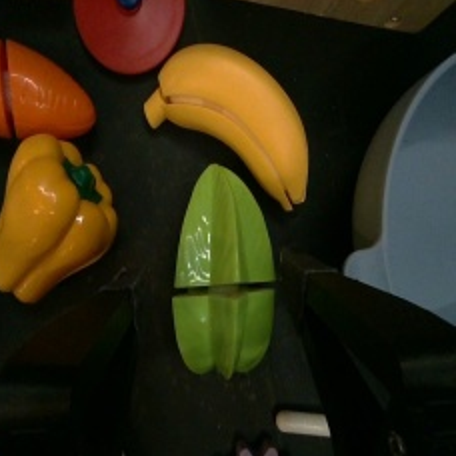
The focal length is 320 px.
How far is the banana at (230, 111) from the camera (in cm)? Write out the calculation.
Physical size ~ 7.7 cm
Opposite edges: (163, 70), (306, 158)
Size in the image = sqrt((306 - 163)**2 + (158 - 70)**2) = 168 px
Depth = focal length * physical size / size in the image = 320 * 7.7 / 168 = 14.7 cm
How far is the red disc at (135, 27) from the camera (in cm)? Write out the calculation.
Physical size ~ 5.5 cm
Opposite edges: (77, 27), (183, 27)
Size in the image = 183 - 77 = 106 px
Depth = focal length * physical size / size in the image = 320 * 5.5 / 106 = 16.6 cm
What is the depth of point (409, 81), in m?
0.189
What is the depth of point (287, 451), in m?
0.173
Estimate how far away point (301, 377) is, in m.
0.176
